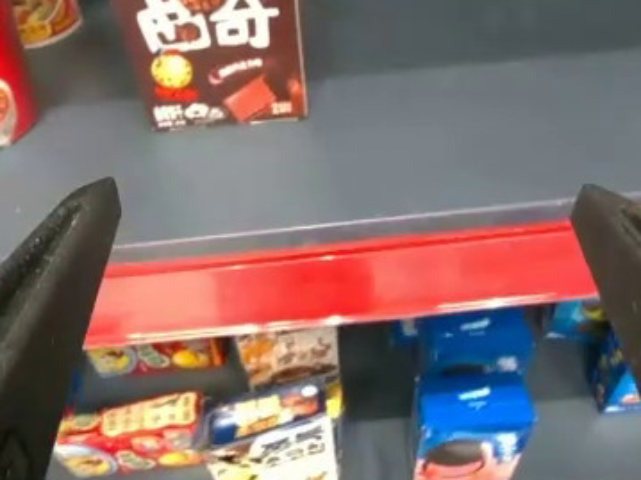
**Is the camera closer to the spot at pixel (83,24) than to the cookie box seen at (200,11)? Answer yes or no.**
no

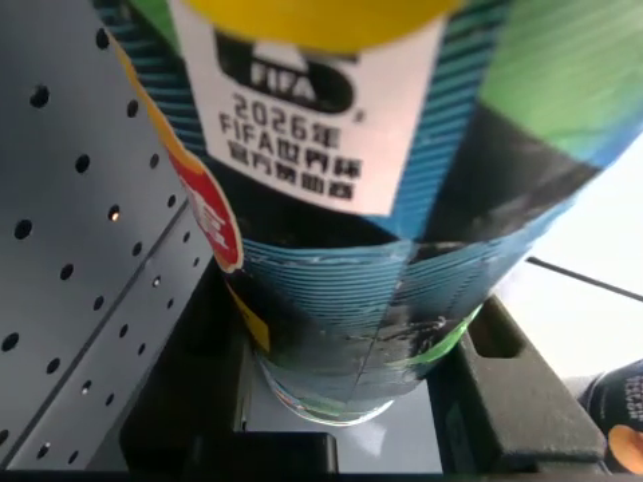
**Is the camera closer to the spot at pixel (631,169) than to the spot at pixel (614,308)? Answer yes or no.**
no

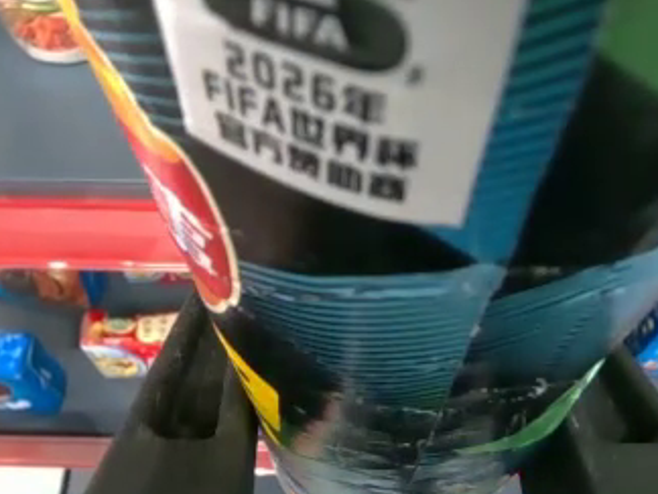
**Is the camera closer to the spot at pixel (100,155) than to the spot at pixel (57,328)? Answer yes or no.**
yes

